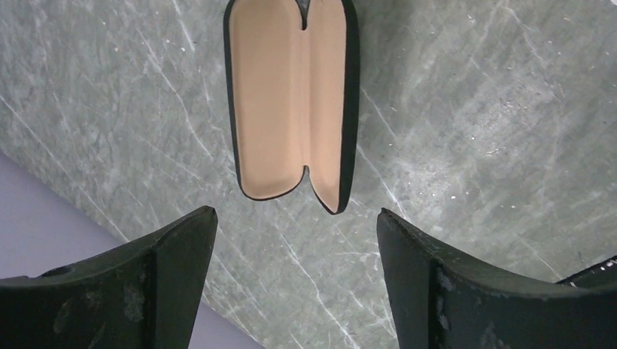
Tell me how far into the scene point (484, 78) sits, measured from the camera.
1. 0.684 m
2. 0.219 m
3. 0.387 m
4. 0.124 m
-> 2.
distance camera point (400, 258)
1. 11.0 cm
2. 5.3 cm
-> 1.
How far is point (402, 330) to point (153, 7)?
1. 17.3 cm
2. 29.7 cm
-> 2.
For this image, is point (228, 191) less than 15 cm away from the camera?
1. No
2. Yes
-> 1.
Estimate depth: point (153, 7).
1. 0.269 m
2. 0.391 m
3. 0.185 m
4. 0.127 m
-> 1.
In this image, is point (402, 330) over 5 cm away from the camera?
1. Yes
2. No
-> 1.
